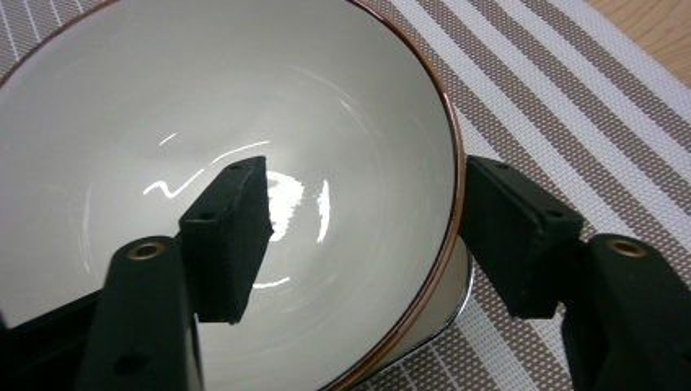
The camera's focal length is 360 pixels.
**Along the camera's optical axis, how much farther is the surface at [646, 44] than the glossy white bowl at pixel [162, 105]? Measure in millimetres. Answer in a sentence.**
From the camera, the surface at [646, 44] is more distant than the glossy white bowl at pixel [162, 105] by 34 mm.

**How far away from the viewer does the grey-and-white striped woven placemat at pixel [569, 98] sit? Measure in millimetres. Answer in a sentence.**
Measured from the camera, the grey-and-white striped woven placemat at pixel [569, 98] is 162 mm away.

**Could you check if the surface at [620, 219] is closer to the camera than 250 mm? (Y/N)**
Y

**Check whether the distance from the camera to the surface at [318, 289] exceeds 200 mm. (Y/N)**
N

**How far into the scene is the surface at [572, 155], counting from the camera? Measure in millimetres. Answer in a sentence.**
From the lens, the surface at [572, 155] is about 151 mm away.

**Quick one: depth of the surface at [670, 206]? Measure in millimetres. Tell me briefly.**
The depth of the surface at [670, 206] is 141 mm.

